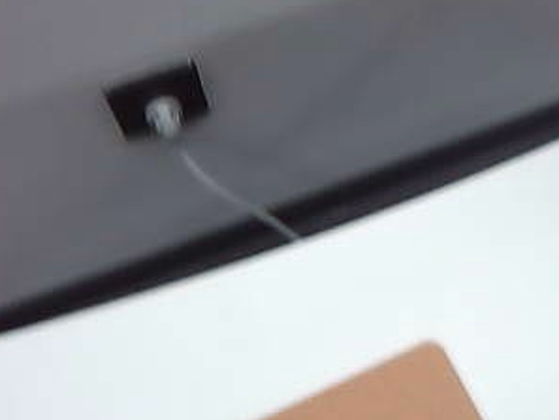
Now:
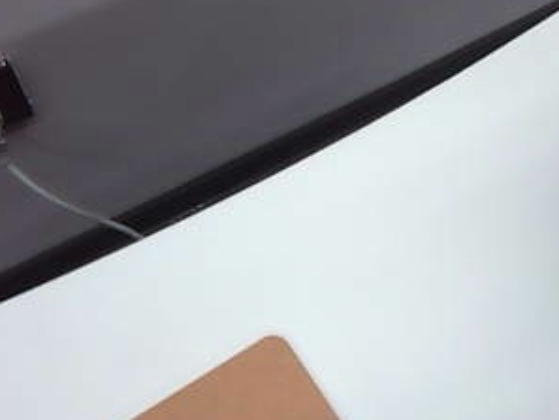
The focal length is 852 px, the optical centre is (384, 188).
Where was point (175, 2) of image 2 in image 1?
[348, 14]
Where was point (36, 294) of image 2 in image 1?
[219, 276]
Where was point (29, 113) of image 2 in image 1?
[206, 109]
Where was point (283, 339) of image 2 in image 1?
[439, 346]
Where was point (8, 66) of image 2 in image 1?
[192, 65]
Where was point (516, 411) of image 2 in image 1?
out of view
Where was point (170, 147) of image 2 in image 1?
[325, 151]
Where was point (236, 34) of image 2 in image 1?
[399, 48]
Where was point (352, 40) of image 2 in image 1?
[511, 61]
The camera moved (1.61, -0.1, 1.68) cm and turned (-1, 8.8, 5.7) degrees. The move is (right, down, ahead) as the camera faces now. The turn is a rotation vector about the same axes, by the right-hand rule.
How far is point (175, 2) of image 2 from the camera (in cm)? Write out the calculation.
Same point in image 1: (348, 14)
Lens distortion: small
Corrected for the turn = (348, 14) rotated by (1, -8.8, -5.7) degrees = (196, 6)
Shift in x = 196 - 175 = 21 px
Pixels from centre = 196 - 384 = -188 px
Depth = (focal length * move right - pixels from centre * move ahead) / shift = (852 * 1.61 - (-188) * 1.68) / 21 = (1371.72 - (-315.84)) / 21 = 1687.56 / 21 = 80.4 cm
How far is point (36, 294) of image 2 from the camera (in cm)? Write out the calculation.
Same point in image 1: (219, 276)
Lens distortion: small
Corrected for the turn = (219, 276) rotated by (1, -8.8, -5.7) degrees = (88, 288)
Shift in x = 88 - 36 = 52 px
Pixels from centre = 88 - 384 = -296 px
Depth = (focal length * move right - pixels from centre * move ahead) / shift = (852 * 1.61 - (-296) * 1.68) / 52 = (1371.72 - (-497.28)) / 52 = 1869 / 52 = 35.9 cm
